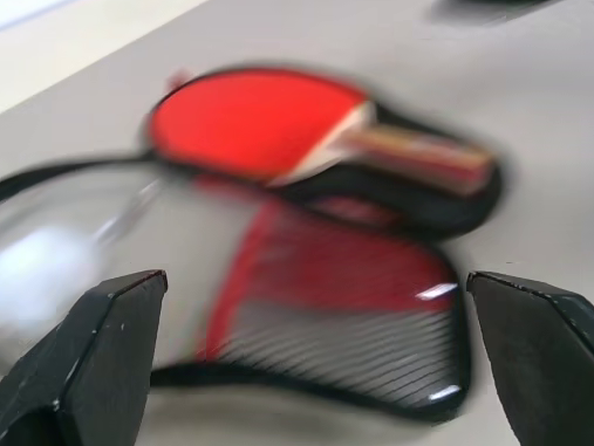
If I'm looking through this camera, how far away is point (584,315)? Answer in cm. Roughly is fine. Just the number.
7
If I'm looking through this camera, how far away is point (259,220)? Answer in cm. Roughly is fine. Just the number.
26
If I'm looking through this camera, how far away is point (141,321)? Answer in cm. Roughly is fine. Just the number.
8
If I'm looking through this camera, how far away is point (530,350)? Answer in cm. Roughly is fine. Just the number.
8
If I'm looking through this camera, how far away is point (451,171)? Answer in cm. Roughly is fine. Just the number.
29
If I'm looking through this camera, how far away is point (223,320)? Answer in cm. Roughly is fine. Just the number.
20
